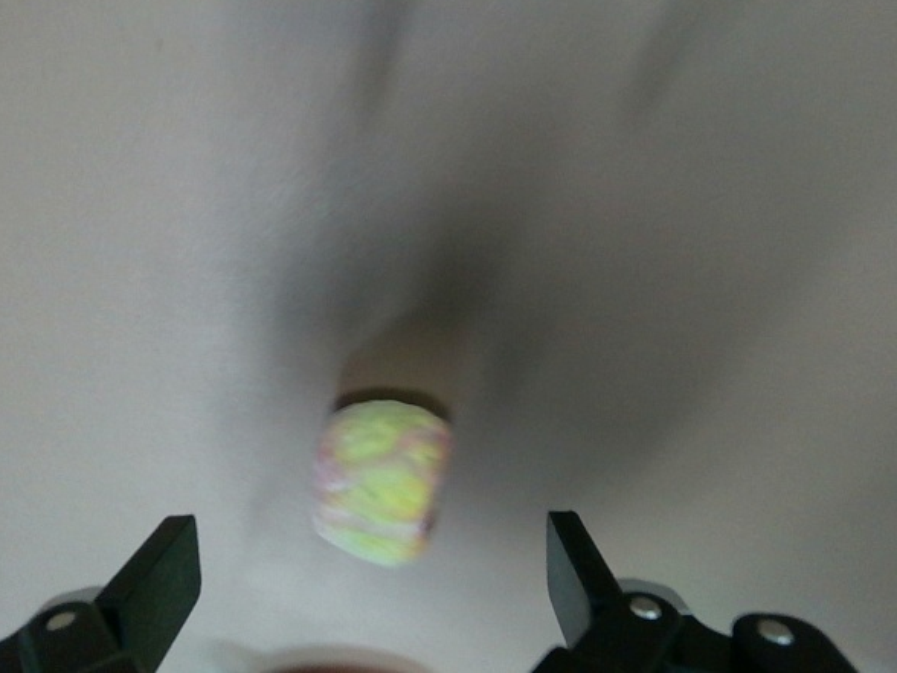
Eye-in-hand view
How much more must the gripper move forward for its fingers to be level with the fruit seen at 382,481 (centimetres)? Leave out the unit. 9.3
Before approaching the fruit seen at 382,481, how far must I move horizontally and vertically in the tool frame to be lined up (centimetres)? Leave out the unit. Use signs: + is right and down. -0.2, 2.7
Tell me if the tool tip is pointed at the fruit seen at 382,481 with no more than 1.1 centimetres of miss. No
